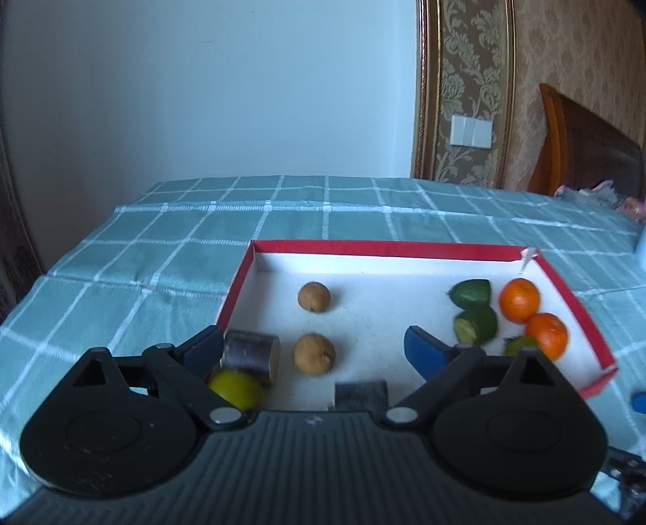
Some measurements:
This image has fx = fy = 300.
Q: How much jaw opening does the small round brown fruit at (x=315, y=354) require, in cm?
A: About 2.7 cm
